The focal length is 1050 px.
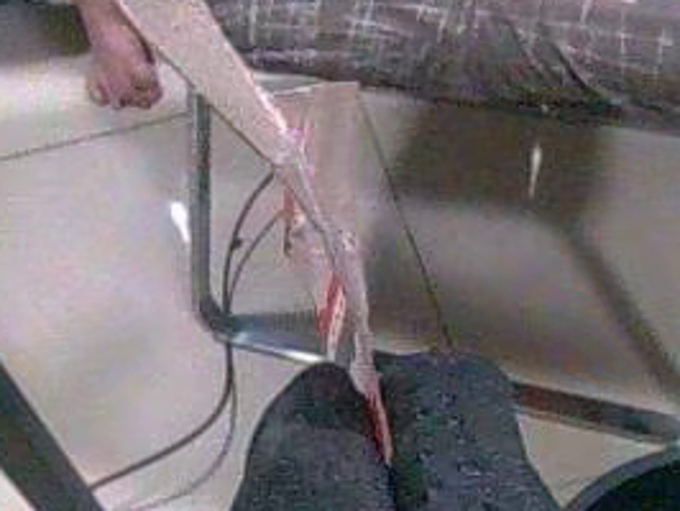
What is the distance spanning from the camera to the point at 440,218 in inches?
40.57

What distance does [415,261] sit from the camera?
1000 millimetres

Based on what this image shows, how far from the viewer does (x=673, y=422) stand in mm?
865

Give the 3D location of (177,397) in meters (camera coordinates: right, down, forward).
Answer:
(-0.146, 0.129, 0.926)

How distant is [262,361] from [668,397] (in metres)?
0.352

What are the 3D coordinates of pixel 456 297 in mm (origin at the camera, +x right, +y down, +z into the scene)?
(106, 41, 971)

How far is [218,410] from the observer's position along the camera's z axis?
0.915 meters

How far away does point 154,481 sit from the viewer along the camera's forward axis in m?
0.879

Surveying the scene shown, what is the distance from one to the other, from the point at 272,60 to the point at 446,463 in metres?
0.601

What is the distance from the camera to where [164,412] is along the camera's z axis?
0.918 m

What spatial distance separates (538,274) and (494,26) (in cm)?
41.8

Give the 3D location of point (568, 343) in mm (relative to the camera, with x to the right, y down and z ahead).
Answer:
(201, 80, 930)

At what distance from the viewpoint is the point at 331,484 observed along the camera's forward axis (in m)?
0.071

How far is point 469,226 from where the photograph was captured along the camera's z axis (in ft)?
3.349

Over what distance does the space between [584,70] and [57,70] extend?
30.22 inches

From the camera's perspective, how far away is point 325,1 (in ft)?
2.058
